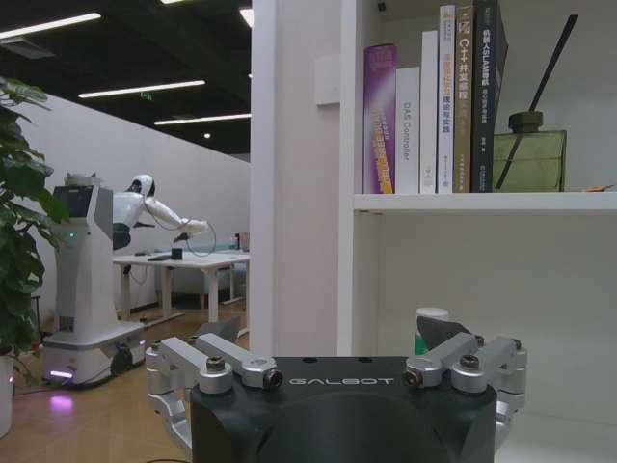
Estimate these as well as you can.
The camera is separated from point (157, 18) by 440.0cm.
The direct distance between point (157, 18) and point (569, 367) works out to 517.7cm.
Point (120, 78) is at a depth of 649.8cm.
The range from the camera to point (138, 40) is 554.2cm.
The camera is separated from point (569, 367) by 59.4cm.
Along the camera's viewing axis, point (360, 94) is 48.6cm out.
